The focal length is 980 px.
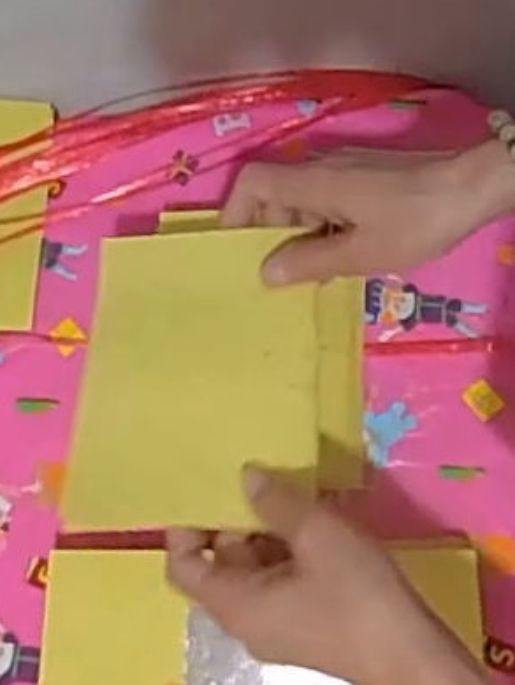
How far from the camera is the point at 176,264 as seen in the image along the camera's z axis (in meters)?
0.52

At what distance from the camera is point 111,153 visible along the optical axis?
64.1cm

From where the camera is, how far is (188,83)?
2.163 feet

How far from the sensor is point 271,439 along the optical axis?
1.657ft

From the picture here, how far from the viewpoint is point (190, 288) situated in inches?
20.56

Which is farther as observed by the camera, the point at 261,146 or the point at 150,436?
the point at 261,146

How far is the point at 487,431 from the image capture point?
1.928ft

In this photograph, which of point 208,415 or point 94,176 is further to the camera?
point 94,176

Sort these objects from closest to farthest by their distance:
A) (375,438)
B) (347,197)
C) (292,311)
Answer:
(347,197)
(292,311)
(375,438)

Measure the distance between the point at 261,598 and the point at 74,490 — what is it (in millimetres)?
153

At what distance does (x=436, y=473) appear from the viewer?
580 millimetres

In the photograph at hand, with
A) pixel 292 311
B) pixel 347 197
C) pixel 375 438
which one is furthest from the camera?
pixel 375 438

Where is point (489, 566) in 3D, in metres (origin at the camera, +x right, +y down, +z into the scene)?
(0.131, 0.125, 0.563)

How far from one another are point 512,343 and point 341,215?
0.590 ft

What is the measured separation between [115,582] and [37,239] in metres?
0.22

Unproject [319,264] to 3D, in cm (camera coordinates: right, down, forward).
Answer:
(3.0, -3.9, 48.0)

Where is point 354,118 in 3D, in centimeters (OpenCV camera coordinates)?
(6.4, -14.9, 64.1)

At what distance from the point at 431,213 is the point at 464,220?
0.02 meters

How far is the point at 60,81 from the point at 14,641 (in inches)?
13.87

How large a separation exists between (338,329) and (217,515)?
0.401 feet

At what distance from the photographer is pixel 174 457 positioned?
0.52 m

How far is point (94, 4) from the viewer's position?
0.57m

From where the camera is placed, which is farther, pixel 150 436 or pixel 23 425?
pixel 23 425
